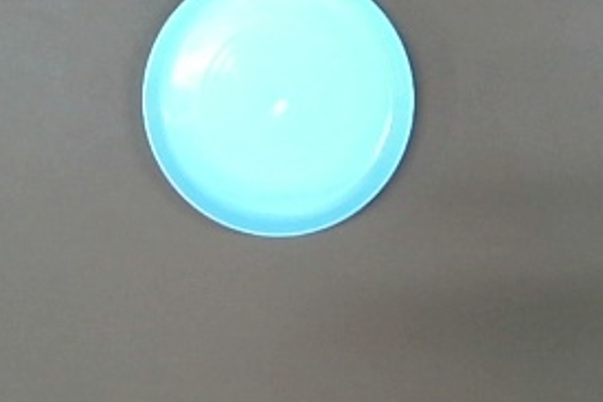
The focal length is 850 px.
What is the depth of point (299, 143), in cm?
59.4
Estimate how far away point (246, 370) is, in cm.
61.9
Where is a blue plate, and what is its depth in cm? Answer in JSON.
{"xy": [277, 80], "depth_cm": 58.9}
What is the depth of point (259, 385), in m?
0.620
